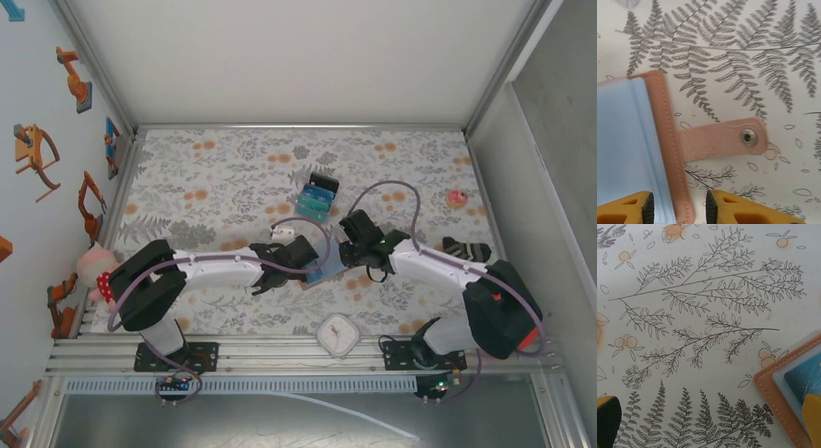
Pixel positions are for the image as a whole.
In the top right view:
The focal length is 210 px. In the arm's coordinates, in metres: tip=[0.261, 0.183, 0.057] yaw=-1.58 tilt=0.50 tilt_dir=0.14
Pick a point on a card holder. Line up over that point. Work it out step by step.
Card holder: at (615, 157)
Where the gripper would land: (685, 179)
Offset right in the image ≈ -0.047 m
Offset up in the image ≈ 0.015 m
Image right, in the arm's axes = (cos(yaw), sin(yaw)) = (cos(-1.58), sin(-1.58)) = (-0.009, -1.000)
Image up, in the arm's axes = (-sin(yaw), cos(yaw)) = (1.000, -0.009)
Move = offset right · image right + offset up · image up = -0.047 · (-0.009, -1.000) + 0.015 · (1.000, -0.009) = (0.015, 0.047) m
Target = tip + move = (0.261, 0.183) + (0.015, 0.047) = (0.276, 0.230) m
Distance to move = √(0.015² + 0.047²) = 0.049 m
Already lined up (within 0.02 m)? 0.049 ≥ 0.02, so no
